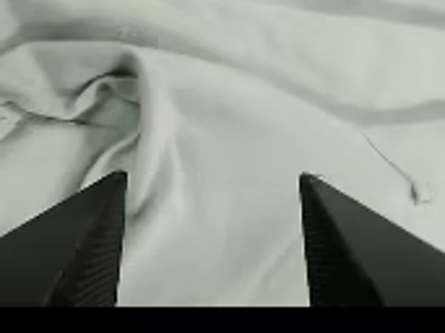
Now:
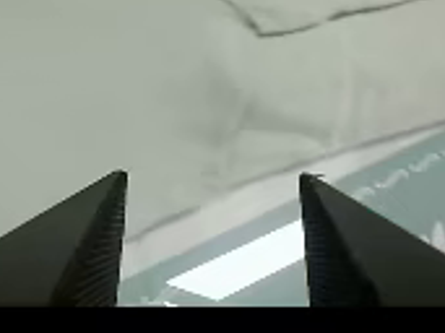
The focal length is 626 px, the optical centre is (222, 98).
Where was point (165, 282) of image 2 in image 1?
out of view
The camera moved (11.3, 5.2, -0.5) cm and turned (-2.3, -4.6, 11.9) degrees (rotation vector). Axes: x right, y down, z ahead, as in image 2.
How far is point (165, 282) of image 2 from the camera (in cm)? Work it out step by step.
Match in image 1: out of view, so can't triangulate
Depth: about 33.6 cm
